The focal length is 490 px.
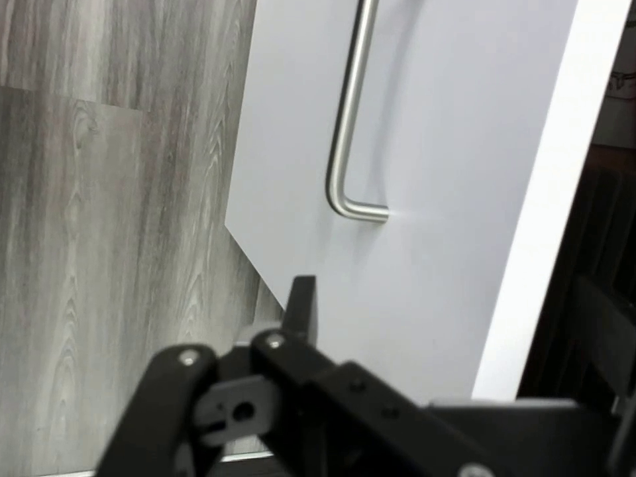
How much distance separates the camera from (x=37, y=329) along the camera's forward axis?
33.52 inches

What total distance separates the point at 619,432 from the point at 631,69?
250 mm

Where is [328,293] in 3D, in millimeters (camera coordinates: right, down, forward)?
(6, 31, 272)

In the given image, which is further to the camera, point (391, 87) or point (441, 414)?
point (391, 87)

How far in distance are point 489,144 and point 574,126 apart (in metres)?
0.027

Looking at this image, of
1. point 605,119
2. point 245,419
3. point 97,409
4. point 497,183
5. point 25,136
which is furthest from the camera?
point 97,409

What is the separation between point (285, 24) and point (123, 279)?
20.87 inches

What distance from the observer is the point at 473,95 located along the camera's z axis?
0.165 meters

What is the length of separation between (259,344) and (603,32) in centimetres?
12.3

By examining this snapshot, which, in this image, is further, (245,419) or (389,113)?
(389,113)

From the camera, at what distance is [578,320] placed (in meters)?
0.152

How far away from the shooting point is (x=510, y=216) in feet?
0.460

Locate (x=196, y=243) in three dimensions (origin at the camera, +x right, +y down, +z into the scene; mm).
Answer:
(-220, 9, 903)

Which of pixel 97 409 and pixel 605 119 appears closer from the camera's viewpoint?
pixel 605 119

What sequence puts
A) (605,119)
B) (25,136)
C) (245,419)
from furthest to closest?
(25,136) → (605,119) → (245,419)

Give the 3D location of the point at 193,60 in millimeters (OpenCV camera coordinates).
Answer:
(-204, -295, 825)

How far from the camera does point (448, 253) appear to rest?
0.552ft

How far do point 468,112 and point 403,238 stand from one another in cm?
5.8

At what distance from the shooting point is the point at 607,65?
0.131 metres

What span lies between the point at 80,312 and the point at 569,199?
884 mm

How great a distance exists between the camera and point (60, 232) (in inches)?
32.48

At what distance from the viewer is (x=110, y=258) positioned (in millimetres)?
861

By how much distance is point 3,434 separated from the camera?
0.877 metres
